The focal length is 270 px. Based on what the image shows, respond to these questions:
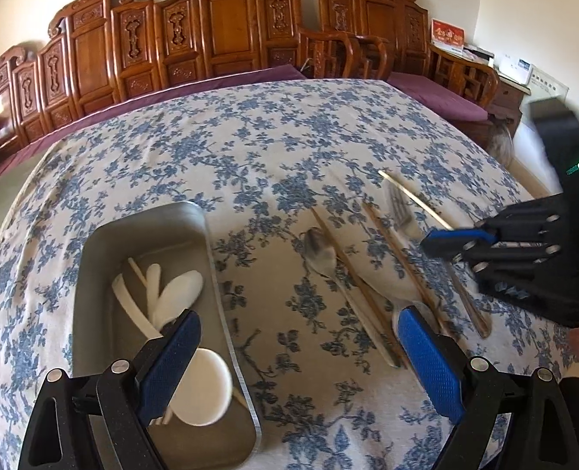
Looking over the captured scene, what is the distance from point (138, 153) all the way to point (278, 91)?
34.5cm

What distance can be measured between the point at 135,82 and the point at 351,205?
1.25 metres

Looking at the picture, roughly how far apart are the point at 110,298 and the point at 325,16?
4.767 feet

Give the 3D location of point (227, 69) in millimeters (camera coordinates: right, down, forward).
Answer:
(-300, -785, 1056)

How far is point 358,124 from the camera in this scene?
17.48 inches

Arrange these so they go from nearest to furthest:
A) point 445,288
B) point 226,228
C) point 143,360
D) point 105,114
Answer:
point 143,360 → point 445,288 → point 226,228 → point 105,114

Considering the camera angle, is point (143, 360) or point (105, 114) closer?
point (143, 360)

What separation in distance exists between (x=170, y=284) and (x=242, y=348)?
0.266 ft

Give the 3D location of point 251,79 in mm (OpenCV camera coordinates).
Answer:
(-167, -655, 976)

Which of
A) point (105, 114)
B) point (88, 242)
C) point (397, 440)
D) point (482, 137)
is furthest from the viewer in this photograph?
point (482, 137)

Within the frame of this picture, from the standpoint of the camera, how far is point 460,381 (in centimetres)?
6.0

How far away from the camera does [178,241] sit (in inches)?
9.74

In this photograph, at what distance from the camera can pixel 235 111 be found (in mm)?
477

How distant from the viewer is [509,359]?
0.16m

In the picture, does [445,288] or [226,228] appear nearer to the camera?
[445,288]

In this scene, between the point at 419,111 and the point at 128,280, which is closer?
the point at 128,280

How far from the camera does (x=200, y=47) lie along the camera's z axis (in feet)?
3.13

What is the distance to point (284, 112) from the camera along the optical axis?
18.55 inches

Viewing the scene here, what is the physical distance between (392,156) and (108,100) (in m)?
1.31

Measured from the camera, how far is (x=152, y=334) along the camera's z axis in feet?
0.56

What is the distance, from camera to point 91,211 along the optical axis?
0.29 meters

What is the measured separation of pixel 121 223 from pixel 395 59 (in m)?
1.58

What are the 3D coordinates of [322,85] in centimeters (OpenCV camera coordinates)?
(8.0, -38.7, 60.2)
